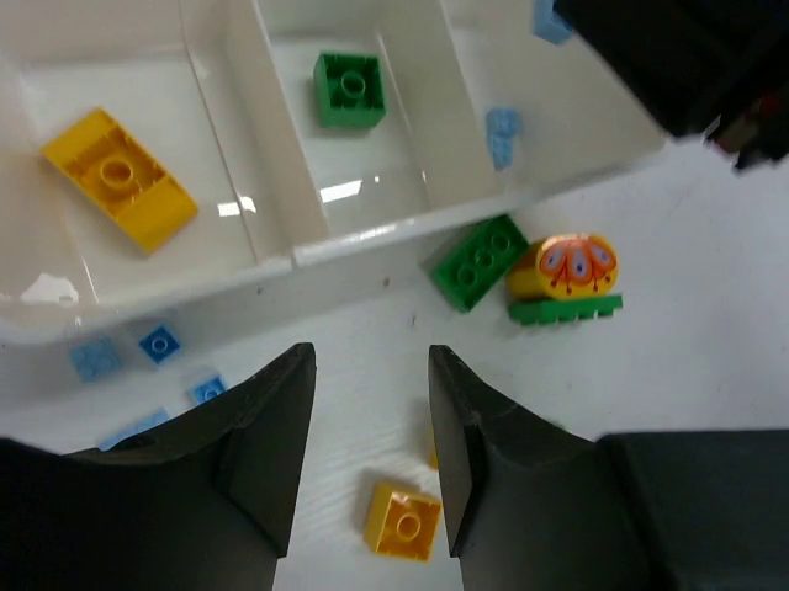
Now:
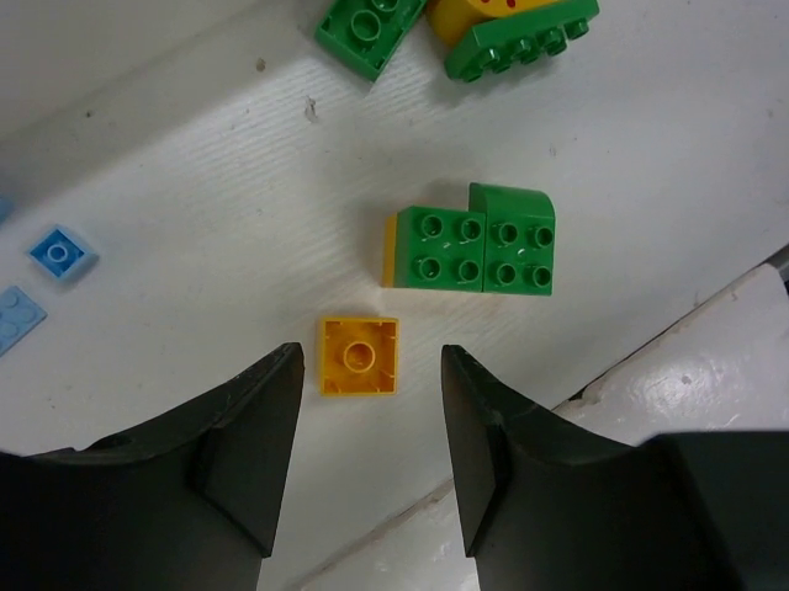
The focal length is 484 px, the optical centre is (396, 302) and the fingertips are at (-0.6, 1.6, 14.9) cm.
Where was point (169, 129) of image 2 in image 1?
[311, 314]
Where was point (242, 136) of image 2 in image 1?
[358, 328]
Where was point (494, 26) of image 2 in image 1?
[556, 304]
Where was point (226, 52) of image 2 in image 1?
[366, 268]
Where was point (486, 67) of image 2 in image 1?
[538, 320]
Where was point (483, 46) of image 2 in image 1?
[546, 317]
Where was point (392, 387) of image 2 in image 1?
[427, 557]
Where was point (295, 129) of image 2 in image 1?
[396, 332]
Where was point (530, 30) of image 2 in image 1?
[576, 310]
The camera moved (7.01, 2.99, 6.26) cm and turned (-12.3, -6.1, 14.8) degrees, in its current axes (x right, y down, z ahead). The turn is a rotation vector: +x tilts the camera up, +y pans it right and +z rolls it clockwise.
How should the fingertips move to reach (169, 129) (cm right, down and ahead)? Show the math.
In image 1: (311, 314)
Lens distortion: small
With the camera's turn undone = (311, 314) rotated by (12.3, 6.1, -14.8) degrees = (355, 225)
Parallax in x = 355 - 169 = 186 px
Pixels from centre = 355 - 396 = -41 px
Depth = (focal length · move right - pixels from centre · move ahead) / parallax = (484 · 7.01 - (-41) · 6.26) / 186 = (3392.84 - (-256.66)) / 186 = 3649.5 / 186 = 19.6 cm
Right of the camera = (x - centre x) · depth / focal length = (169 - 396) · 19.6 / 484 = -9.2 cm
Down from the camera = (y - centre y) · depth / focal length = (129 - 302) · 19.6 / 484 = -7.0 cm
Offset = (right, down, depth) - fingertips = (-9.2, -7.0, 19.6) - (-0.6, 1.6, 14.9) = (-8.6, -8.6, 4.7) cm
Between the fingers? no
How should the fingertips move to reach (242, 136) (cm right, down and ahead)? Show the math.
In image 1: (358, 328)
Lens distortion: small
With the camera's turn undone = (358, 328) rotated by (12.3, 6.1, -14.8) degrees = (404, 227)
Parallax in x = 404 - 242 = 162 px
Pixels from centre = 404 - 396 = 8 px
Depth = (focal length · move right - pixels from centre · move ahead) / parallax = (484 · 7.01 - 8 · 6.26) / 162 = (3392.84 - 50.08) / 162 = 3342.76 / 162 = 20.6 cm
Right of the camera = (x - centre x) · depth / focal length = (242 - 396) · 20.6 / 484 = -6.6 cm
Down from the camera = (y - centre y) · depth / focal length = (136 - 302) · 20.6 / 484 = -7.1 cm
Offset = (right, down, depth) - fingertips = (-6.6, -7.1, 20.6) - (-0.6, 1.6, 14.9) = (-6.0, -8.7, 5.7) cm
Between the fingers? no
